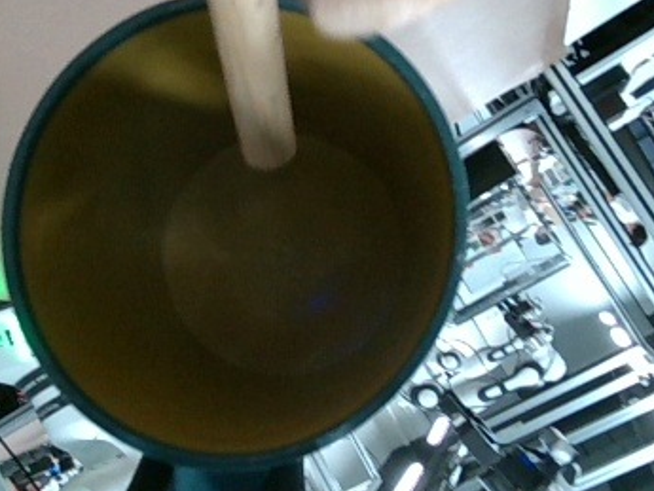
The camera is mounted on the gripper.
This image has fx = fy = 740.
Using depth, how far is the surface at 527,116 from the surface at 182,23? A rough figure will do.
Just about 223 centimeters.
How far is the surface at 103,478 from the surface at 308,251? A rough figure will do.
Best guess: 105 centimeters.
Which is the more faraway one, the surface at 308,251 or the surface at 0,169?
My answer is the surface at 0,169.
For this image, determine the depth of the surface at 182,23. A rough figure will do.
Around 13 centimeters.
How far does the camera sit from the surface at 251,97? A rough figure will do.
That's 12 centimeters.
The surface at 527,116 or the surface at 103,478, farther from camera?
It would be the surface at 527,116.
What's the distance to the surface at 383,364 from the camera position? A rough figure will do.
14 centimeters or so.
